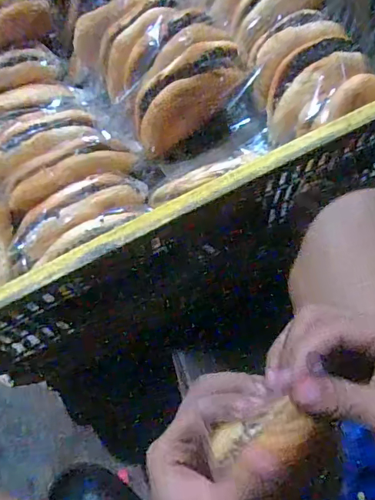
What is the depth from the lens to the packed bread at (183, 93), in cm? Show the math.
Opposite edges: (138, 139), (240, 56)
Actual size parallel to the image plane ≈ 14.9 cm
Size in pixels = √((240 − 138)² + (139 − 56)²) = 132 px
Focal length ≈ 460 px
Distance = focal length × actual size ÷ size in pixels = 460 × 14.9 ÷ 132 = 51.9 cm
